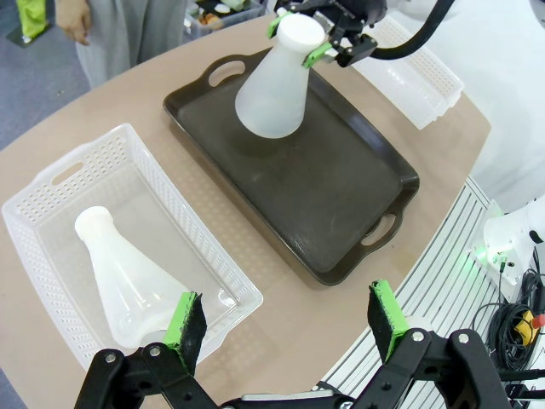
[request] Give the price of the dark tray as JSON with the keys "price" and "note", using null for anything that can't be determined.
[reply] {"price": null, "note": "The photo doesn't show the tray's price, so I can't tell."}
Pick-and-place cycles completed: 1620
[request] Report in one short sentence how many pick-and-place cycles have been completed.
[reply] 1620 pick-and-place cycles have been completed.
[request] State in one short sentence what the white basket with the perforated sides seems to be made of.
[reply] It seems to be made of plastic.
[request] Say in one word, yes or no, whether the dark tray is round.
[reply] No
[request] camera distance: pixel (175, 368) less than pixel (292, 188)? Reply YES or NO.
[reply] YES
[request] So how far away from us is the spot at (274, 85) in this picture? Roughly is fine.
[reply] about 37cm
